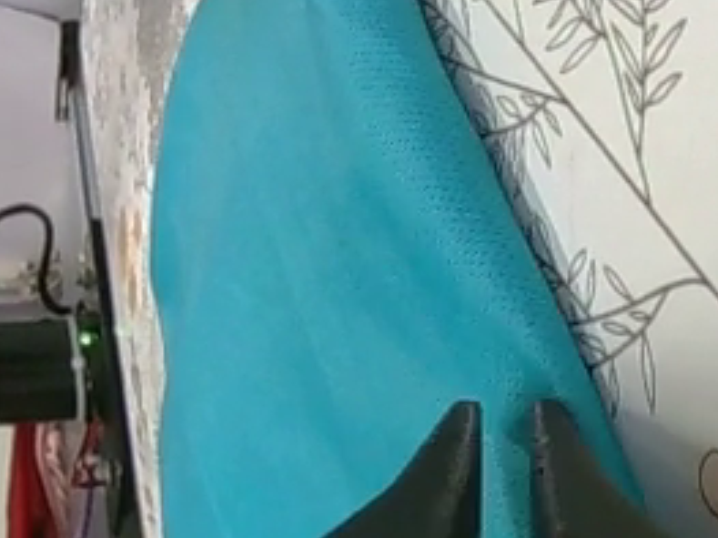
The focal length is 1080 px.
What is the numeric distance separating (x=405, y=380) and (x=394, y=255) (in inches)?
0.86

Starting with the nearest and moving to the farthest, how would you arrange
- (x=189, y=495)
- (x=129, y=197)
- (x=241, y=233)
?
(x=241, y=233) < (x=189, y=495) < (x=129, y=197)

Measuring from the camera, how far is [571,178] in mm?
152

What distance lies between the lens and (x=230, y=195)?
278 millimetres

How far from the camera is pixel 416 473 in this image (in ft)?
0.371

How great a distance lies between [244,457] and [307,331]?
0.051 metres

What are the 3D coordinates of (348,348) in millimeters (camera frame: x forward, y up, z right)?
(205, -15, -2)

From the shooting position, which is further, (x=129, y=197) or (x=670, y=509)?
(x=129, y=197)

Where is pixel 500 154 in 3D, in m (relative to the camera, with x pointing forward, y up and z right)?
(0.174, 0.019, 0.023)

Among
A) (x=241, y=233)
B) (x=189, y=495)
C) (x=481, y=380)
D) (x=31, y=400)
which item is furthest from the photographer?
(x=31, y=400)

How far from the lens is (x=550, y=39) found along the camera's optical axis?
15.7 centimetres

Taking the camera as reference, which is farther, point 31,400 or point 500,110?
point 31,400

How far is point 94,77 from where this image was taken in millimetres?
717

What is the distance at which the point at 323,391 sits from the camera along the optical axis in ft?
0.708

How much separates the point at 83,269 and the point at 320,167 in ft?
1.772

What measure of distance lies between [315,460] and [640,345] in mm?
98

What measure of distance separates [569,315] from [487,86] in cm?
4.5

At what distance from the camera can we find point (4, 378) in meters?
0.634

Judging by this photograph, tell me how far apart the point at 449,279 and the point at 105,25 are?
54.4cm

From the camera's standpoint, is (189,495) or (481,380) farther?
(189,495)

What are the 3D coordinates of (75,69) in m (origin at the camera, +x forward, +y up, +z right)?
(0.854, 0.151, -0.212)

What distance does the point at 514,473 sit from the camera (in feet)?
0.490

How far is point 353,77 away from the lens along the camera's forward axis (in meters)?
0.193
